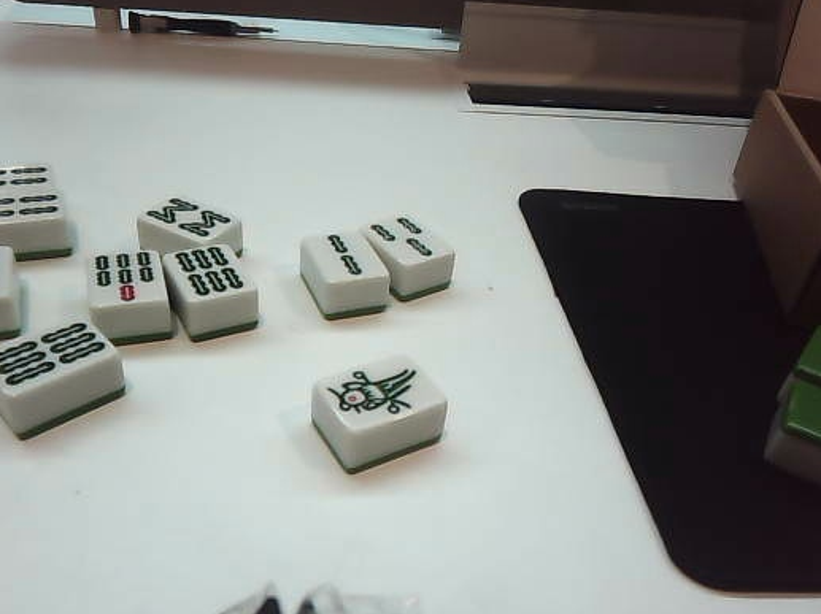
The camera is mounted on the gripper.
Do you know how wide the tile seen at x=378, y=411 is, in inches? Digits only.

1.9

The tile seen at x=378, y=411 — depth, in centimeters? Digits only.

26.5

